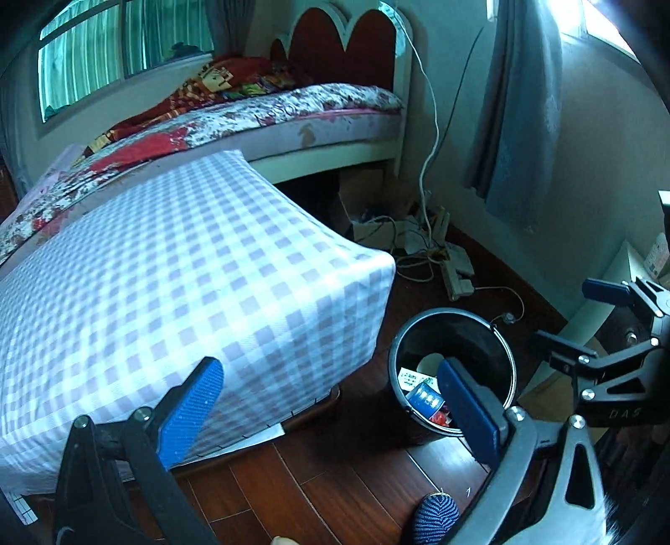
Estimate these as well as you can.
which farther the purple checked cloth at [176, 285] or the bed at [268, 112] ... the bed
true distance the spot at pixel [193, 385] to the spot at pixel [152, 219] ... 35.2 centimeters
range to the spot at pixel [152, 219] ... 32.2 centimeters
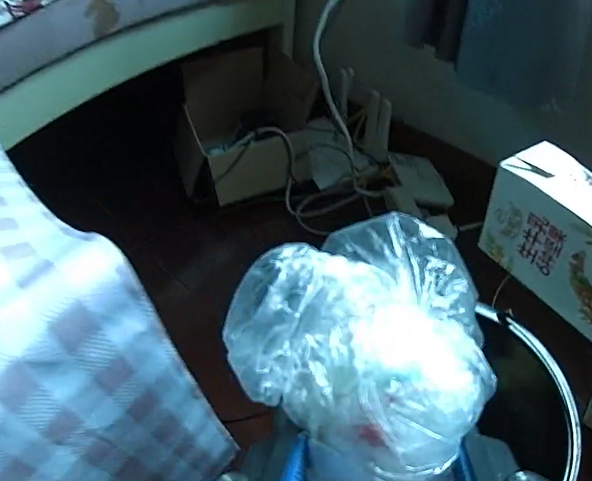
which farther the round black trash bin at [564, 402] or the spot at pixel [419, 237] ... the round black trash bin at [564, 402]
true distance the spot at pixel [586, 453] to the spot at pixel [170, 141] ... 108.9 centimeters
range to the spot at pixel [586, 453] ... 41.4 centimeters
